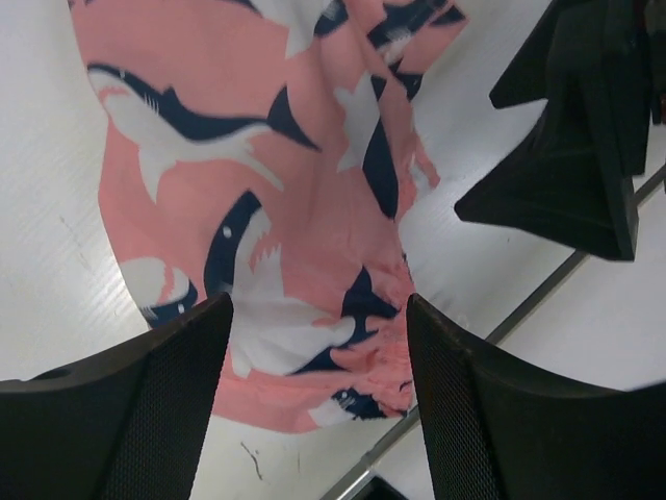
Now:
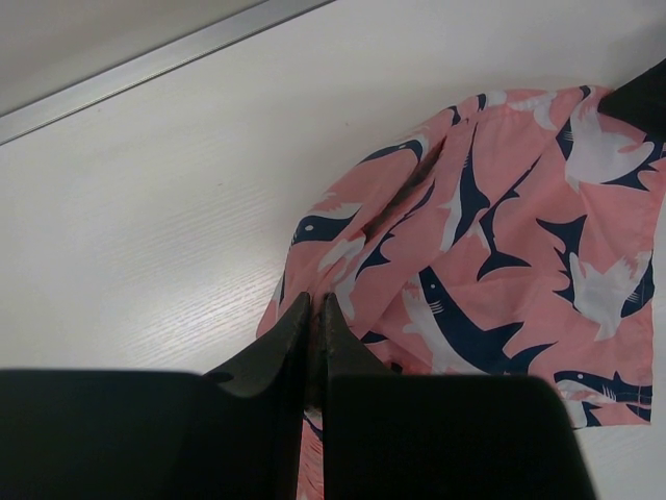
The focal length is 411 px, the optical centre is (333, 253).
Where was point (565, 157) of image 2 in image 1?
out of view
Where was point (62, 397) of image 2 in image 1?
on the gripper
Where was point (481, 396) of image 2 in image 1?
on the gripper
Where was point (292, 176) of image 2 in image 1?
out of view
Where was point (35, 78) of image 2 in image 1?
out of view
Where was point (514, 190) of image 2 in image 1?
out of view
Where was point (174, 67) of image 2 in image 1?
out of view
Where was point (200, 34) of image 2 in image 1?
out of view
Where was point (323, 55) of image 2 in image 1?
out of view
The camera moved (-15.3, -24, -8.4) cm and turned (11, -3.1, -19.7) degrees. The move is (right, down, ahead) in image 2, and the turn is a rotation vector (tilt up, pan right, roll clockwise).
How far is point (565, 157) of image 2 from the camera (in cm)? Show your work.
Same point in image 1: out of view, so can't triangulate
Depth ≈ 35.8 cm
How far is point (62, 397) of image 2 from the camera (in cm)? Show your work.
Same point in image 1: it moves with the camera, so can't triangulate
Depth ≈ 3.2 cm
